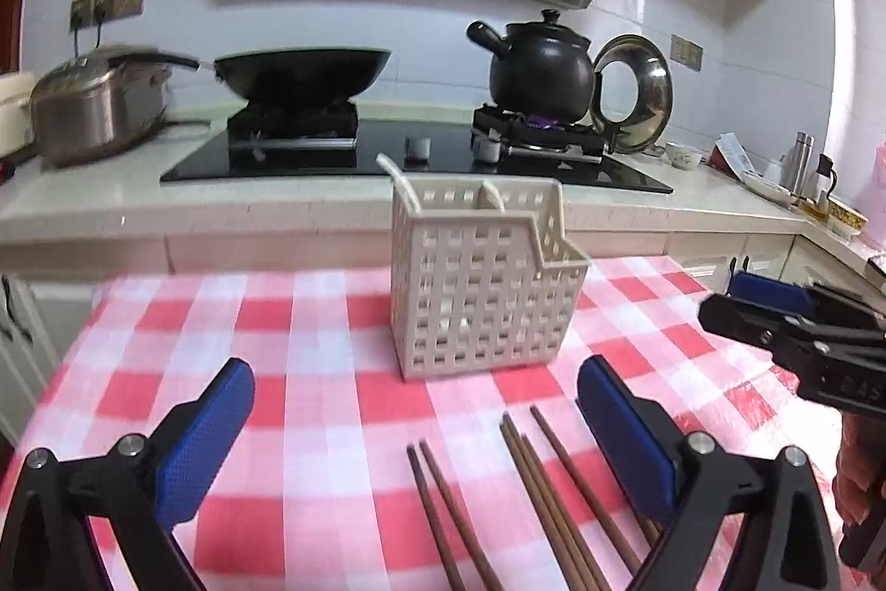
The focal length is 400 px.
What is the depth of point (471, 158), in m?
0.593
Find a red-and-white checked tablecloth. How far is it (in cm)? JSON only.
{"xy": [323, 343], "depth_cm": 34.3}
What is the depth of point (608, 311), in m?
0.415
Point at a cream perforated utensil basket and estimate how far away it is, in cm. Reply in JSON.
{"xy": [482, 291], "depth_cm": 27.6}
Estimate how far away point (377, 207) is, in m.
0.415
